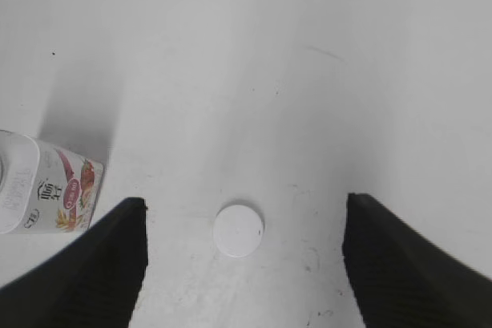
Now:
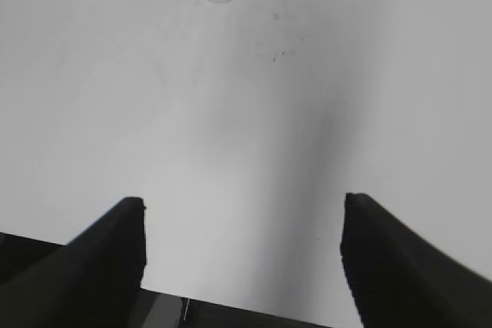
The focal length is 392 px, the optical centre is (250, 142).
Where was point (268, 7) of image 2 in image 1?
[295, 259]
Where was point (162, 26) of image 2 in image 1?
[177, 293]
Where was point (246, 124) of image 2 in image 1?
out of view
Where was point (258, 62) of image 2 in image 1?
[291, 326]
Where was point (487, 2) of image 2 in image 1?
out of view
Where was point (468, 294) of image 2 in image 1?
on the gripper
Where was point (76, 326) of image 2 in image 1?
on the gripper
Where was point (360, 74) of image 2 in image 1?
out of view
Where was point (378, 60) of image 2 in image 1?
hidden
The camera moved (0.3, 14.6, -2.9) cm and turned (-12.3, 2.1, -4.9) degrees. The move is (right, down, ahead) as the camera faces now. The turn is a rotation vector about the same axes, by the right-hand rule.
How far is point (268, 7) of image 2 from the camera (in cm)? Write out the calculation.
In image 1: (295, 259)
Lens distortion: small
Without the rotation = (295, 259) rotated by (12.3, -2.1, 4.9) degrees = (273, 174)
Disparity in y = 174 - 7 = 167 px
Pixels from centre = 174 - 142 = 32 px
Depth = (focal length * move down - pixels from centre * move ahead) / disparity = (392 * 14.6 - 32 * (-2.9)) / 167 = (5723.2 - (-92.8)) / 167 = 5816 / 167 = 34.8 cm
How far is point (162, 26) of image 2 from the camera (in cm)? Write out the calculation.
In image 1: (177, 293)
Lens distortion: small
Without the rotation = (177, 293) rotated by (12.3, -2.1, 4.9) degrees = (158, 196)
Disparity in y = 196 - 26 = 170 px
Pixels from centre = 196 - 142 = 54 px
Depth = (focal length * move down - pixels from centre * move ahead) / disparity = (392 * 14.6 - 54 * (-2.9)) / 170 = (5723.2 - (-156.6)) / 170 = 5879.8 / 170 = 34.6 cm
